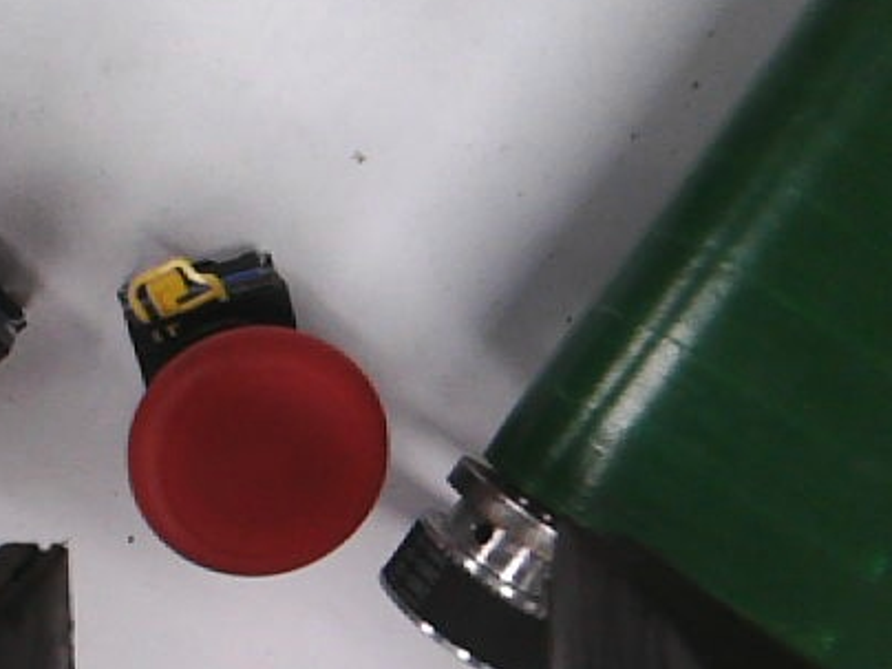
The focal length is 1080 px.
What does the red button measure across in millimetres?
Approximately 38 millimeters.

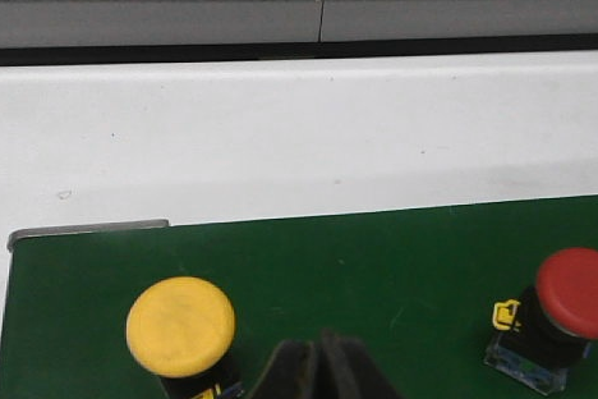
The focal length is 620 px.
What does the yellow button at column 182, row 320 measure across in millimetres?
Approximately 40 millimeters.

